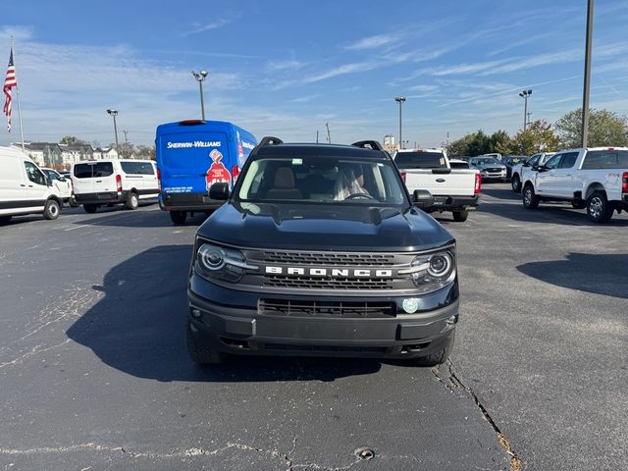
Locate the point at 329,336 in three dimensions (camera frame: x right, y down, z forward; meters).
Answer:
(0.10, 0.63, 2.86)

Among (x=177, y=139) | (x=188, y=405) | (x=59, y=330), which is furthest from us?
(x=177, y=139)

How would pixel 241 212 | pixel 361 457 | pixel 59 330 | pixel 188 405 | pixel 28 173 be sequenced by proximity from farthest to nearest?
pixel 28 173 → pixel 59 330 → pixel 241 212 → pixel 188 405 → pixel 361 457

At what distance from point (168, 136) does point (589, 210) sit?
11510 mm

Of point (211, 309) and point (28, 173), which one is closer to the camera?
point (211, 309)

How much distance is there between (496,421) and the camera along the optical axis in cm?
294

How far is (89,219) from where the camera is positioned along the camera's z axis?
1533 centimetres

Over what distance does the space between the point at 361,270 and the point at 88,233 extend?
10.6 meters

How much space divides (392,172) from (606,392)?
8.68ft

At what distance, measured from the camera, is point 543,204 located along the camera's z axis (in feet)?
58.1

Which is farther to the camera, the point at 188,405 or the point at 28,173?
the point at 28,173

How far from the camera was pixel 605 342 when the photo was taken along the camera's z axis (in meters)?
4.18

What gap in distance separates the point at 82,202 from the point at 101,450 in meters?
16.4

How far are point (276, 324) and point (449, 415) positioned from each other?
1.32 m

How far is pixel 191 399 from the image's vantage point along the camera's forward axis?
3.20 meters

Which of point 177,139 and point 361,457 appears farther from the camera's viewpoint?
point 177,139

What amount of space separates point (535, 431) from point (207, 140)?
35.6 ft

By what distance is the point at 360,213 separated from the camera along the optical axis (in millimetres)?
3758

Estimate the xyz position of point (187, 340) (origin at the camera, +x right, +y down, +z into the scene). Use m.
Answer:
(-0.96, 0.79, 3.44)

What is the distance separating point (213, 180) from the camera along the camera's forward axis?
39.9 ft

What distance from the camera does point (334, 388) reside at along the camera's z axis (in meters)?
3.35

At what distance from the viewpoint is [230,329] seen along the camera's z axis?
9.57ft

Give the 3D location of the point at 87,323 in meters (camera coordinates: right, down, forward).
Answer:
(-2.38, 0.92, 4.76)
